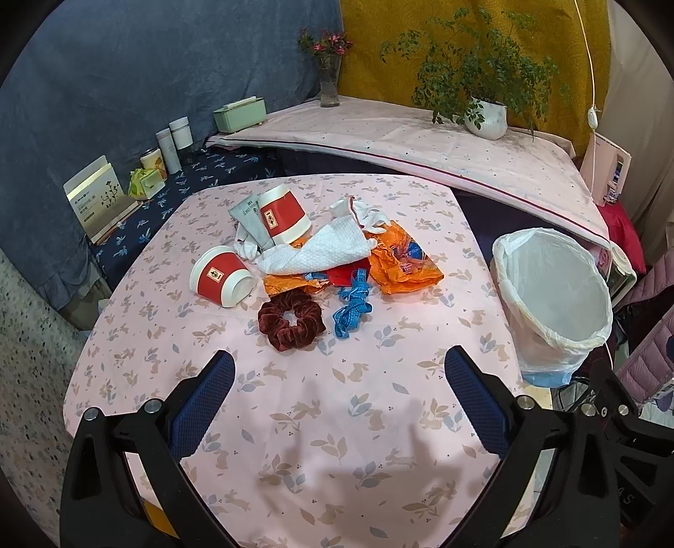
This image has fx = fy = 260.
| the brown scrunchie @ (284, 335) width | 6.8 centimetres |
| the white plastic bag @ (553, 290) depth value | 40.2 centimetres |
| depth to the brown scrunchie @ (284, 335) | 27.6 centimetres |
